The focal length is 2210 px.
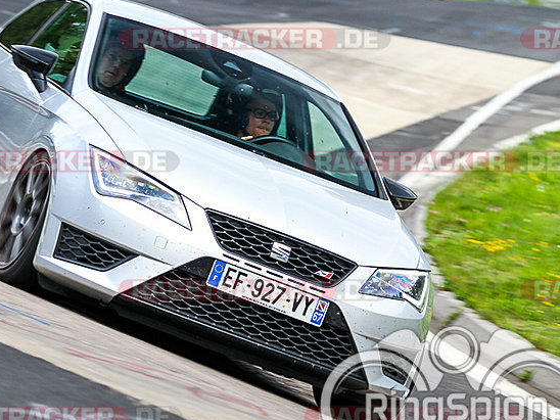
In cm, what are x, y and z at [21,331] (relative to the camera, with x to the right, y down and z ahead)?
(-103, 49, 880)

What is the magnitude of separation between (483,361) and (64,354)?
6.38 m

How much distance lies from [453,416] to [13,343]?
170 inches

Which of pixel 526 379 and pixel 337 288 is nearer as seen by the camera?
pixel 337 288

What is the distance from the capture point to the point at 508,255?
735 inches

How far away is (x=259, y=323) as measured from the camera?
395 inches

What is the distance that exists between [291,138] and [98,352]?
4.13m

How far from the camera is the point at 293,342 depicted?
398 inches

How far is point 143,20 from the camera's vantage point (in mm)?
12996

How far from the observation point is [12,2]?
37067 mm

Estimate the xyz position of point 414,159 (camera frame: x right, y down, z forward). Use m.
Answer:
(1.53, -0.57, 25.13)

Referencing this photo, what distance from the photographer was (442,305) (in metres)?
16.0

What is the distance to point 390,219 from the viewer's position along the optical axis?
11979 mm

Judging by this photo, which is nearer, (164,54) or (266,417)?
(266,417)

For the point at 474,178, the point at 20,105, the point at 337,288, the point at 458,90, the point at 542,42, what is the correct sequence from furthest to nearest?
the point at 542,42 > the point at 458,90 > the point at 474,178 > the point at 20,105 > the point at 337,288

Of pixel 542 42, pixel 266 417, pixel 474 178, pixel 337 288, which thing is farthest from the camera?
pixel 542 42

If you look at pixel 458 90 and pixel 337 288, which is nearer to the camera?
pixel 337 288

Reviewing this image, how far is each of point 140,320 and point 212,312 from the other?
1.17 feet

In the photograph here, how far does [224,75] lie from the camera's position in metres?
12.7

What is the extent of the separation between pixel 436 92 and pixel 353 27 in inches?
377

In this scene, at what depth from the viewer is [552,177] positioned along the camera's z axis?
24400mm

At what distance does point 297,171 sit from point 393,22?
110 ft

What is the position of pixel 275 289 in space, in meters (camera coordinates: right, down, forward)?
(-0.02, 0.36, 9.96)
